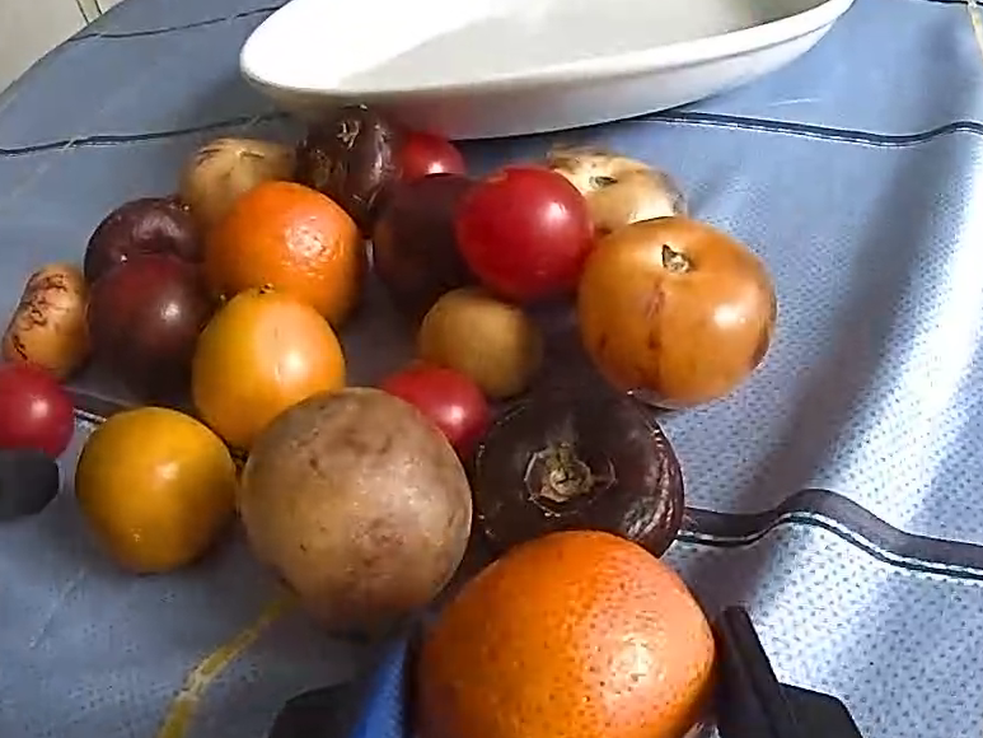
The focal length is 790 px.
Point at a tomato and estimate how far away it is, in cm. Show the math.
Pixel: (525, 225)
Edges: (463, 205), (585, 259)
Size in pixels = √((585 - 463)² + (259 - 205)²) = 133 px
Real size ≈ 3.0 cm
Distance = focal length × real size / size in pixels = 790 × 3.0 / 133 = 17.8 cm
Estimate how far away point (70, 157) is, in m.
0.353
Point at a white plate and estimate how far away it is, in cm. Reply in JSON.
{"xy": [561, 24], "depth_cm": 32.0}
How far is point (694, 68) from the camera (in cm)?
20.8
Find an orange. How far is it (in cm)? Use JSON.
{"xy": [567, 667], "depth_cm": 9.8}
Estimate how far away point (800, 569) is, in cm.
14.0
